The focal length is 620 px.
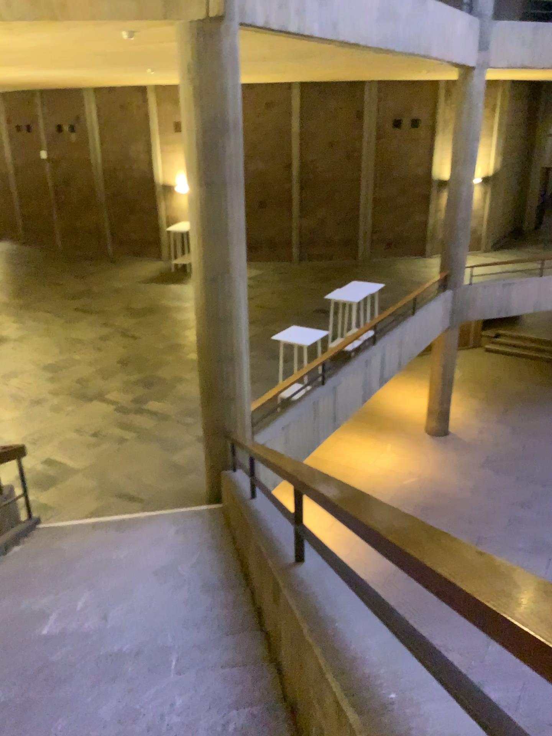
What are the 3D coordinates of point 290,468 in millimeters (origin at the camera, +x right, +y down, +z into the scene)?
(51, 358, 2027)

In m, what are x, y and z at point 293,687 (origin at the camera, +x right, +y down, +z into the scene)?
(0.06, 1.06, 1.99)

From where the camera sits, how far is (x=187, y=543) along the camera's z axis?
472 centimetres

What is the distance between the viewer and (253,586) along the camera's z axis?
3131 millimetres

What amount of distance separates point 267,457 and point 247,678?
86 centimetres

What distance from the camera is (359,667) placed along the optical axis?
61.2 inches

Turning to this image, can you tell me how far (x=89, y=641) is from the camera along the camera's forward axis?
3018 mm

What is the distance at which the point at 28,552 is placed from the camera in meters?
4.84

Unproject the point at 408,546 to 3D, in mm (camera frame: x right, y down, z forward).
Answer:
(238, 332, 1098)

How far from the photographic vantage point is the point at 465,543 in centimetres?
106

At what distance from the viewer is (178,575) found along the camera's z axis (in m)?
3.95

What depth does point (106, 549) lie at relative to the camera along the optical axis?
477 cm

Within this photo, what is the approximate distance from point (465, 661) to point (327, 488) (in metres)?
0.72

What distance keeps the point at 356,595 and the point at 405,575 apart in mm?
477

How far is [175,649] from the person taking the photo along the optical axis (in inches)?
113
